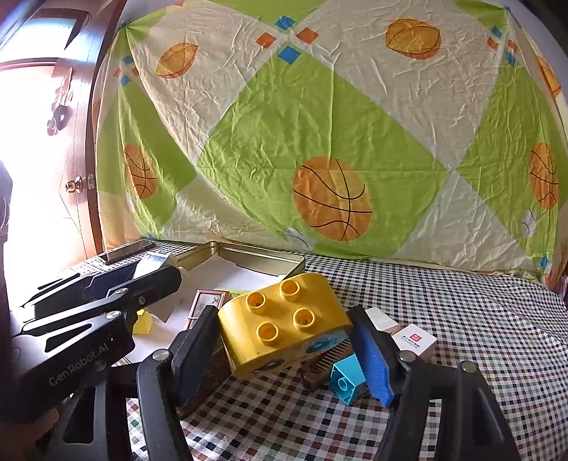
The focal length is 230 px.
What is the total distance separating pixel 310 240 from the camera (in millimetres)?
472

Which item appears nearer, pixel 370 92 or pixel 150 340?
pixel 150 340

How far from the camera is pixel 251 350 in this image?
8.1cm

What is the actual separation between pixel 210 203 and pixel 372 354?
19.94 inches

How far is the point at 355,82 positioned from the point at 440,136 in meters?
0.189

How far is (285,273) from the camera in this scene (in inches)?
14.87

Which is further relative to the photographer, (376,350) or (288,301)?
(288,301)

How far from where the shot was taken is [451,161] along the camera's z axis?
0.339 metres

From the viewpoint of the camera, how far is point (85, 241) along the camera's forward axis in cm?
64.9

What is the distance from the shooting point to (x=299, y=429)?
12.9 centimetres

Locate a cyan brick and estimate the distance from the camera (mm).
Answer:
(347, 380), 153 mm

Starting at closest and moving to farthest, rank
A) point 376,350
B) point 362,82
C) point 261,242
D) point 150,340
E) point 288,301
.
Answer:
point 376,350 < point 288,301 < point 150,340 < point 362,82 < point 261,242

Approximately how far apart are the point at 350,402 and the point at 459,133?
18.62 inches

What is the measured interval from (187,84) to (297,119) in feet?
0.965

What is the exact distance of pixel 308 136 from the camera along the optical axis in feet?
1.330

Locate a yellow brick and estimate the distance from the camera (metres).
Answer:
[284,324], 0.087 metres

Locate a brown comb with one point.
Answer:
(329, 360)

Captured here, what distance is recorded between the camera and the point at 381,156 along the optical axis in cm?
37.9

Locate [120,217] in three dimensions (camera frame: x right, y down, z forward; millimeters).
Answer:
(-543, -54, 625)

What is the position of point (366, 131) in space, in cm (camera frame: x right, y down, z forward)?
(15.1, -18.5, 37.5)
